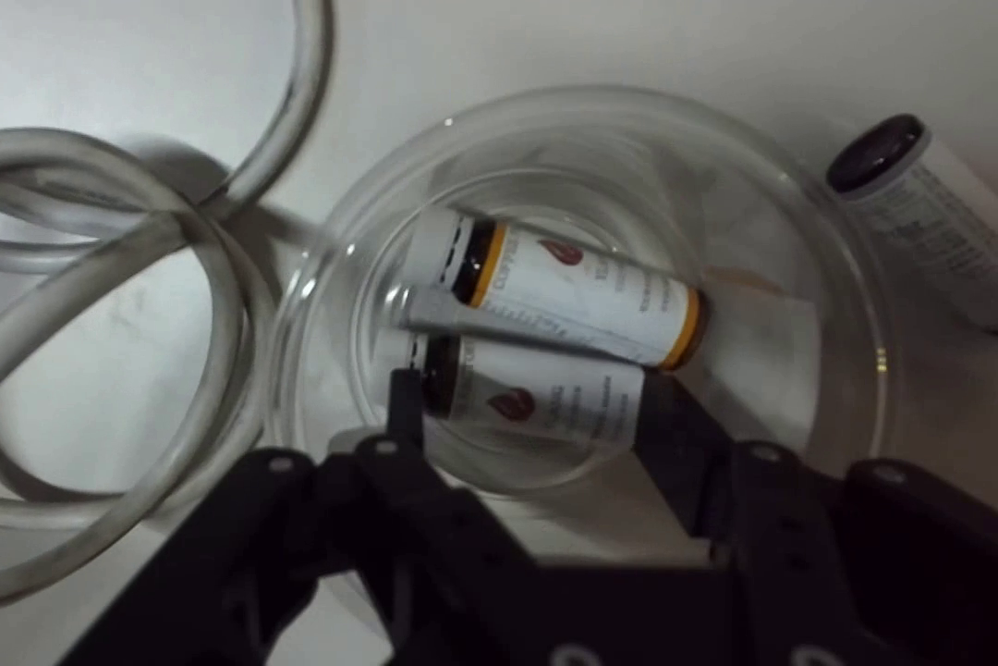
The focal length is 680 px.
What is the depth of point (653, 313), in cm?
17.2
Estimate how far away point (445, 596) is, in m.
0.085
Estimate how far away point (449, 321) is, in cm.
17.8
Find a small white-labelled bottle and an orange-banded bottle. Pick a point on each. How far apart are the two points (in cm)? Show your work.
Small white-labelled bottle: at (909, 188), depth: about 16.8 cm
Orange-banded bottle: at (593, 302), depth: about 17.1 cm
Gap in the image plane: about 8.3 cm
Depth gap = 17.1 - 16.8 = 0.3 cm
Distance = sqrt(gap in the image plane^2 + depth gap^2) = sqrt(8.3^2 + 0.3^2) = 8.3 cm
